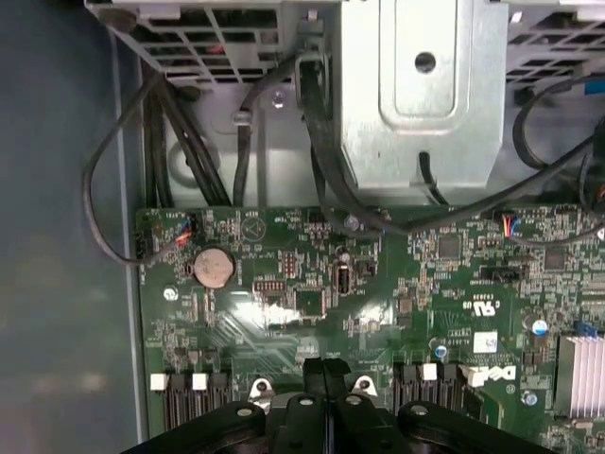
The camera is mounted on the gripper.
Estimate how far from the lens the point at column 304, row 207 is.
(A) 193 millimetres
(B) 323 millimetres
A
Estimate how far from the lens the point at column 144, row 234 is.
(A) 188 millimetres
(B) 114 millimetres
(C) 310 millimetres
A
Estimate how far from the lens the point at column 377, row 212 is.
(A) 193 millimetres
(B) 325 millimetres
A
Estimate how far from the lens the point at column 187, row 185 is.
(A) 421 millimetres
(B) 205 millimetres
B
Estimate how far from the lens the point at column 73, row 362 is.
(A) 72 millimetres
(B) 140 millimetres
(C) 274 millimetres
B
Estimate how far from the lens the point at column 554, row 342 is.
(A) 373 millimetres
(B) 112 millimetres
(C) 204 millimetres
C
